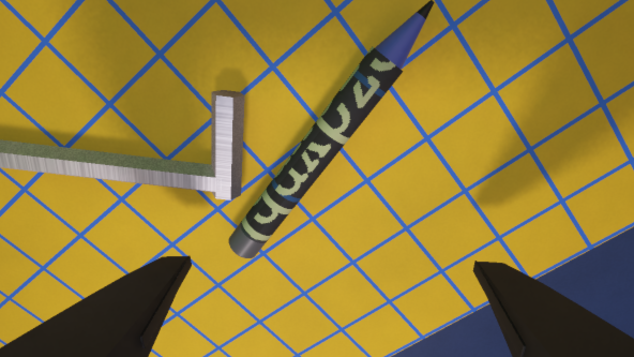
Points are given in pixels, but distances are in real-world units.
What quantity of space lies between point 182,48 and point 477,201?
108 mm

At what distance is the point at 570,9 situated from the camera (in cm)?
10.6

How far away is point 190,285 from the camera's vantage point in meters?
0.149

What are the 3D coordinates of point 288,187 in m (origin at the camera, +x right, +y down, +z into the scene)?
(-0.009, 0.003, 0.119)

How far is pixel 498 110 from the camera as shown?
118 millimetres

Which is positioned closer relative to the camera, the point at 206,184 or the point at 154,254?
the point at 206,184

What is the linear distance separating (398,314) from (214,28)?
0.124 meters

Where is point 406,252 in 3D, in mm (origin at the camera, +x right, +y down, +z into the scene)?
(33, 28, 140)

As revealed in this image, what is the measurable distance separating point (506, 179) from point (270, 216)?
0.263 feet

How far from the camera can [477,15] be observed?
0.354 feet

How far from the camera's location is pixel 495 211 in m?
0.133

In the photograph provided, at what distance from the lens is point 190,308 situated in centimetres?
15.4

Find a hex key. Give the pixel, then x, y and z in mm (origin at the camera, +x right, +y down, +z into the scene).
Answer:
(137, 166), at (-57, -4, 121)

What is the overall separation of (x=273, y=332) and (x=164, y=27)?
12.2cm

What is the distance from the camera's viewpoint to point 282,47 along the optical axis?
0.370 feet

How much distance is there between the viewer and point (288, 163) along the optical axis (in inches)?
4.67

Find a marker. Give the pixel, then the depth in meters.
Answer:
(328, 135), 0.111 meters
